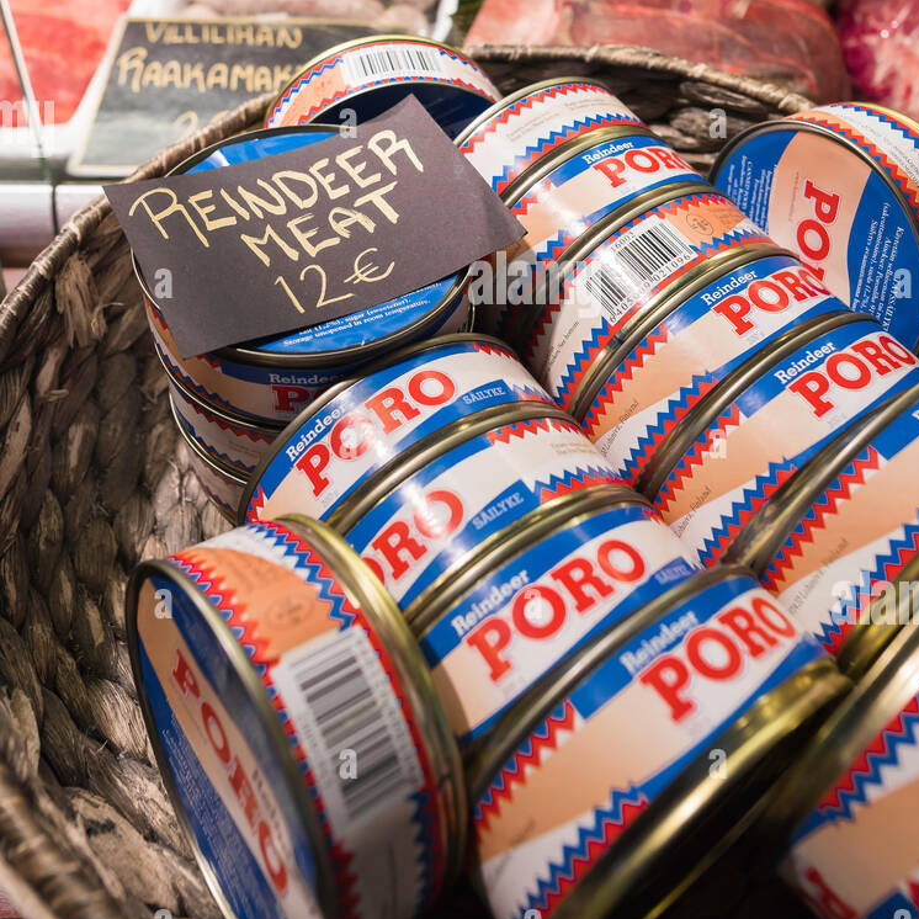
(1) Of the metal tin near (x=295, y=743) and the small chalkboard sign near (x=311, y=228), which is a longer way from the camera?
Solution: the small chalkboard sign
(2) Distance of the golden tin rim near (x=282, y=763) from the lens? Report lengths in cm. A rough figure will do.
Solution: approx. 27 cm
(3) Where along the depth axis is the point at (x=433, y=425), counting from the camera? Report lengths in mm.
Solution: approx. 336 mm
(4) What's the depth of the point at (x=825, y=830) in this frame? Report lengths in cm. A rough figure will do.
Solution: approx. 30 cm
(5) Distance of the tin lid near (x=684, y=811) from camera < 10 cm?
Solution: no
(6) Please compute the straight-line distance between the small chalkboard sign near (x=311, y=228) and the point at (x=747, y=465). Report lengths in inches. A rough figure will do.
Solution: approx. 6 in
